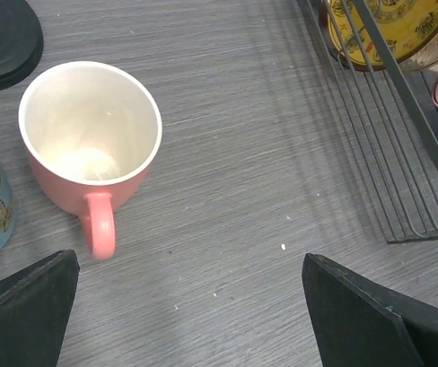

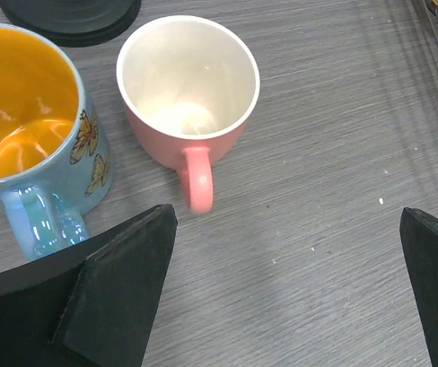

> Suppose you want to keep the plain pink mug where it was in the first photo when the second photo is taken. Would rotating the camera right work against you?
no
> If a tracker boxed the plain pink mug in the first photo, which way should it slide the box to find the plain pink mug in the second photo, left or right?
right
